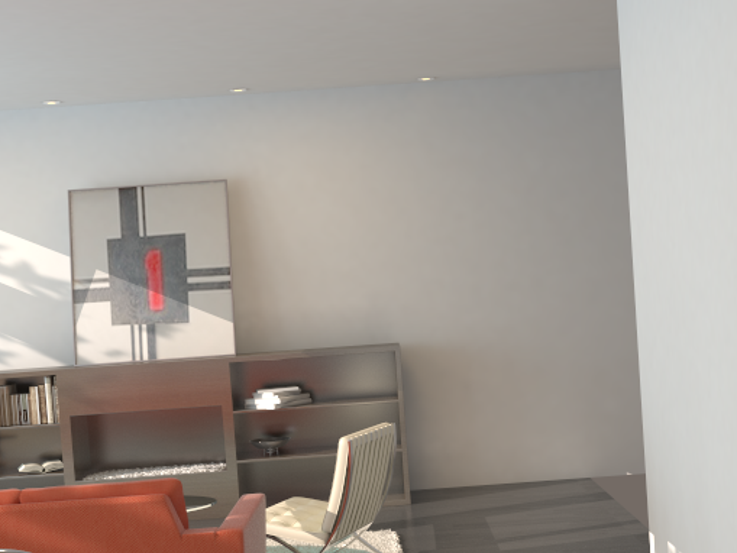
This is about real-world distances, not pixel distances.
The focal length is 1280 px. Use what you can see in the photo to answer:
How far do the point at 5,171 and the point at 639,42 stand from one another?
5.69 m

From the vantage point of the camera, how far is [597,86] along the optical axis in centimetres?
997

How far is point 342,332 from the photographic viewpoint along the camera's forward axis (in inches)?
392

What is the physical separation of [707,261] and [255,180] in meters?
5.50

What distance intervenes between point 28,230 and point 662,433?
18.9ft

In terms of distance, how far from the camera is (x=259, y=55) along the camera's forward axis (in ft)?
27.8

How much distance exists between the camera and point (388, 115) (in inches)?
393

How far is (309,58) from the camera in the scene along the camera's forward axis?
8.70m

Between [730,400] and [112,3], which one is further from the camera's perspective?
[112,3]

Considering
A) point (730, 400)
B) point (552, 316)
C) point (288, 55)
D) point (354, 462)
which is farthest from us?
point (552, 316)

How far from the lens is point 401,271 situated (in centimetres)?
997

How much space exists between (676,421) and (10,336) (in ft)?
19.6

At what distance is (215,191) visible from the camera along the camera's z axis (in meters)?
9.84

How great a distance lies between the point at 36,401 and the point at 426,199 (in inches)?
129

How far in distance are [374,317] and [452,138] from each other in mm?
1512

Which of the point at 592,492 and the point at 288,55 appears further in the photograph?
the point at 592,492

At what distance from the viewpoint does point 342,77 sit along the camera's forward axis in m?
9.52

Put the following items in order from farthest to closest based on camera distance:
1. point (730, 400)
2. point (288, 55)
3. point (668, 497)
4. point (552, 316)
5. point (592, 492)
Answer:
point (552, 316) → point (592, 492) → point (288, 55) → point (668, 497) → point (730, 400)

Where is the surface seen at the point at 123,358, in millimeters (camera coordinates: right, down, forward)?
(-1825, 613, 9614)

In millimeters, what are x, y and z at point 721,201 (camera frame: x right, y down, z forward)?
(1306, -275, 4737)

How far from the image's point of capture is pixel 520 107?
32.7ft

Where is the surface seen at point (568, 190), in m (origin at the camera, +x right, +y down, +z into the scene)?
(1.55, -0.67, 9.96)

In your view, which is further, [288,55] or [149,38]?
[288,55]
